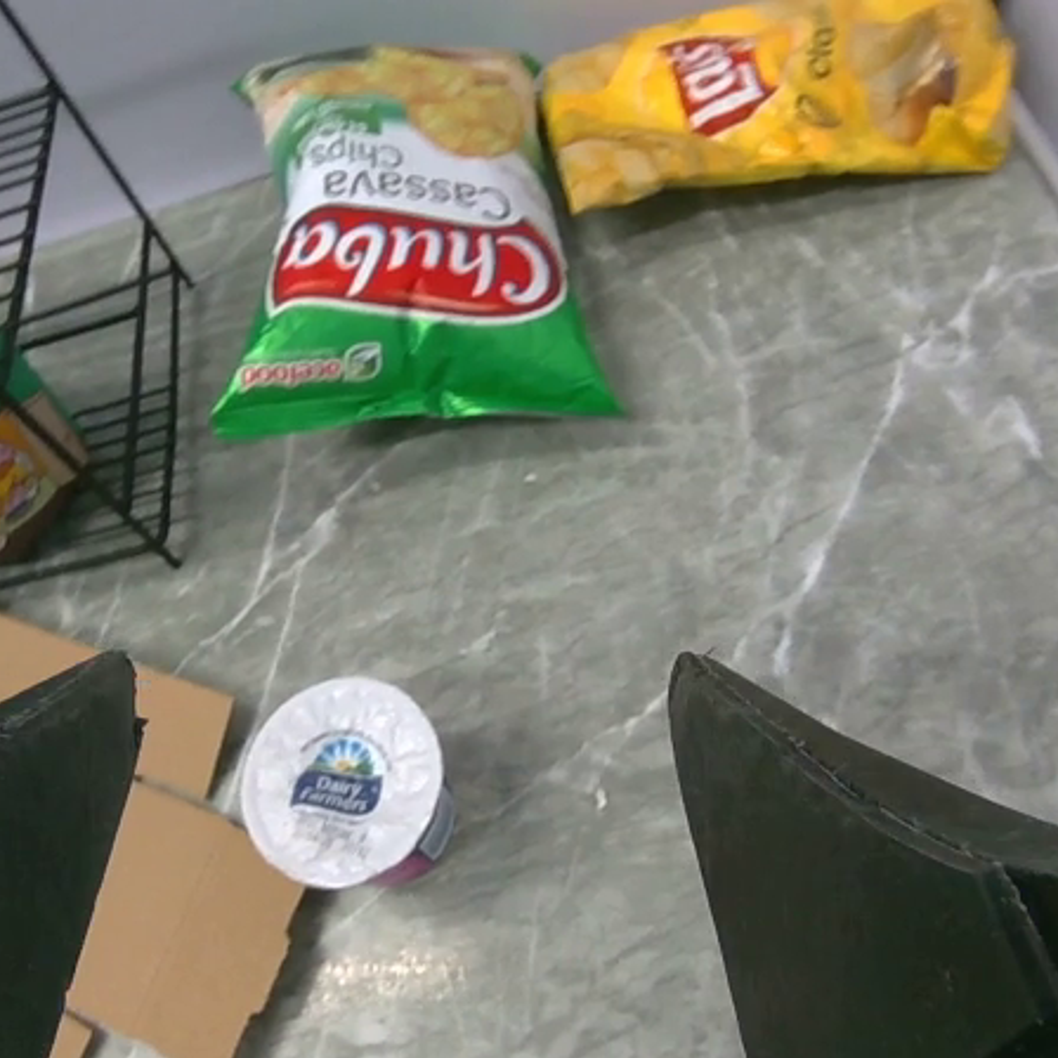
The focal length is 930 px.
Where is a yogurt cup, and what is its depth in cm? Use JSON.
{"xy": [345, 792], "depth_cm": 32.2}
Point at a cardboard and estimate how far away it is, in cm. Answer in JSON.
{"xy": [183, 957], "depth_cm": 37.1}
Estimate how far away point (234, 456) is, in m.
0.489
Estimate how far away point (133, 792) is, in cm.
41.1
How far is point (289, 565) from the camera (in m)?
0.448
